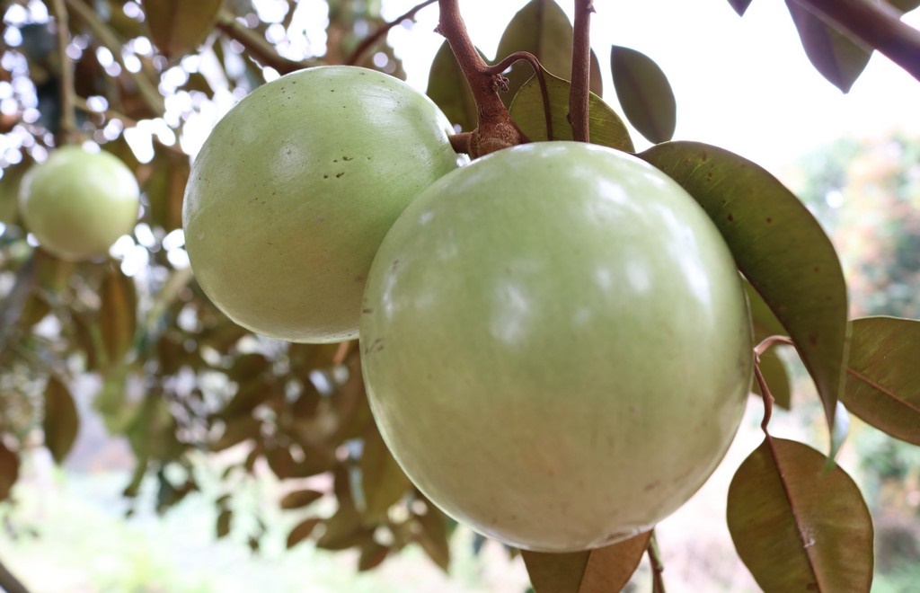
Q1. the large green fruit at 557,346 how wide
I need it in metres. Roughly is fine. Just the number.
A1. 0.08

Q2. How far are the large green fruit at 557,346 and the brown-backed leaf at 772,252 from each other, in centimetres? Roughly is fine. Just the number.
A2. 6

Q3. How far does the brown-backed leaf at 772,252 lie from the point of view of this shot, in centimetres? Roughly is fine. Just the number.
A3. 23

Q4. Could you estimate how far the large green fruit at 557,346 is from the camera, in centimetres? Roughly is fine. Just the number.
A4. 21

